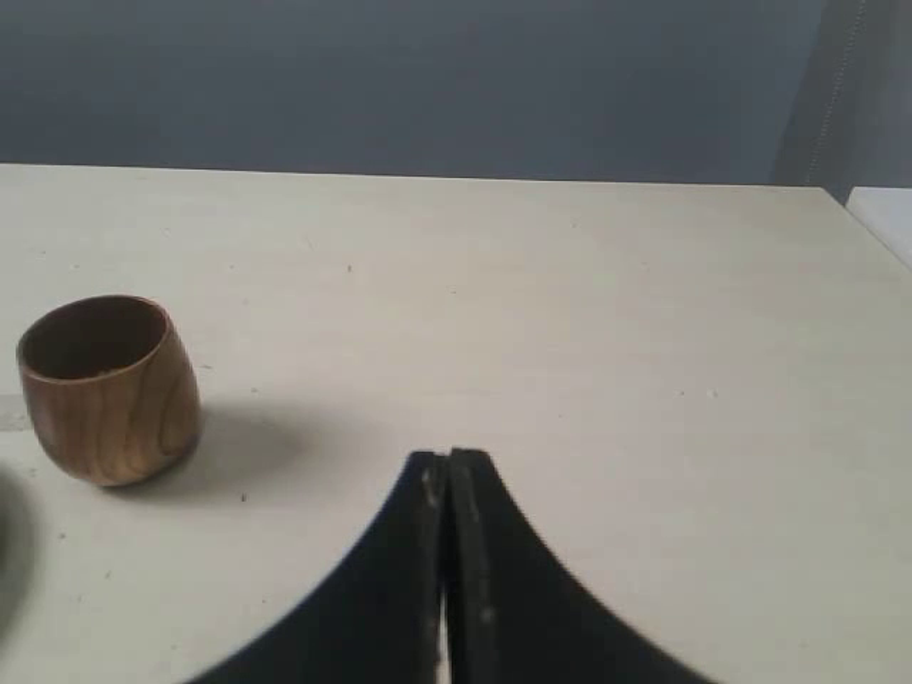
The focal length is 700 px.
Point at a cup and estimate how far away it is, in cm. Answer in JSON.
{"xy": [109, 381], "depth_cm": 30.7}
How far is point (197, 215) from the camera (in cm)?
60.2
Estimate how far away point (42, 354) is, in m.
0.338
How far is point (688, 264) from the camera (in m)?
0.561
